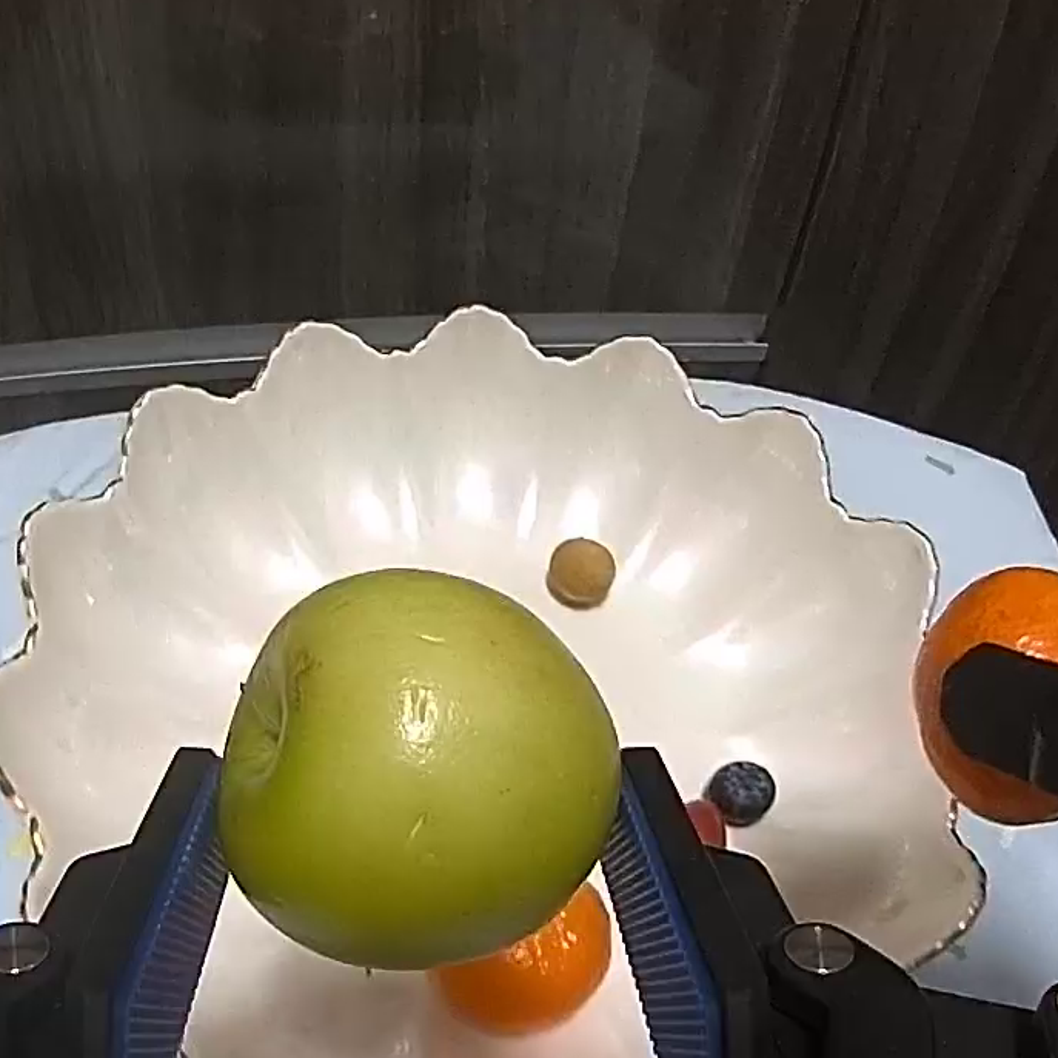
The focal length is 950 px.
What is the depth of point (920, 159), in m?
0.485
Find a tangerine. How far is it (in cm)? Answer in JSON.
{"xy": [1037, 612], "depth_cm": 13.3}
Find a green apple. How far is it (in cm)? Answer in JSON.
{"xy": [421, 772], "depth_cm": 9.2}
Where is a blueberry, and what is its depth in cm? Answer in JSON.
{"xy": [746, 792], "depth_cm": 27.1}
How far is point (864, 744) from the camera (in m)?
0.270
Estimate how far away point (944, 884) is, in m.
0.208
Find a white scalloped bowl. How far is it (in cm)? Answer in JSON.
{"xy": [763, 619], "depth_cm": 31.6}
